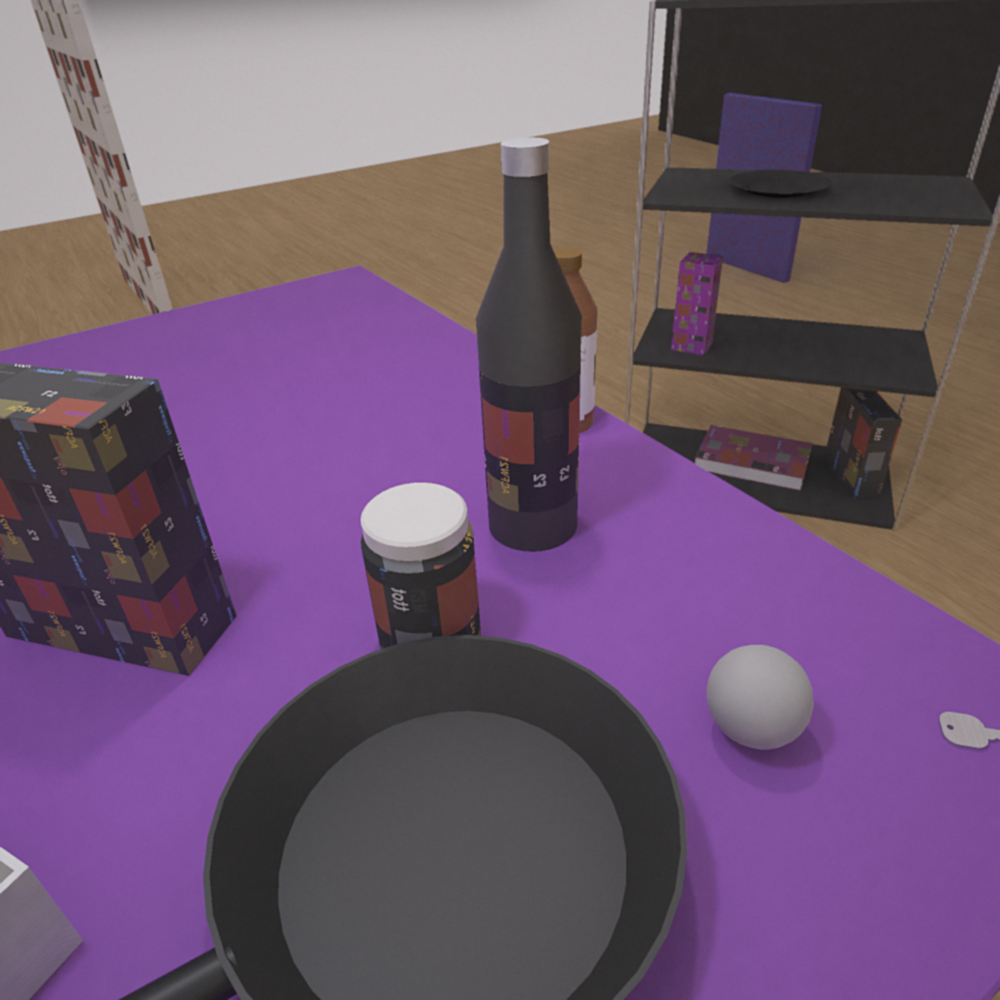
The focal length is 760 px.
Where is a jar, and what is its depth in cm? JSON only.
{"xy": [420, 564], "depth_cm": 46.5}
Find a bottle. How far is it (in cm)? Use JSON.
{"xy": [529, 368], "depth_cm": 52.9}
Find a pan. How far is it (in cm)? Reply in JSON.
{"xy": [442, 837], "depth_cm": 42.0}
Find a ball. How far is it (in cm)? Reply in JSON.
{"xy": [760, 697], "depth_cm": 42.9}
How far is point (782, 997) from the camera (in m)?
0.353
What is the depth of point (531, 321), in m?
0.514
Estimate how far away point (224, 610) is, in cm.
55.9
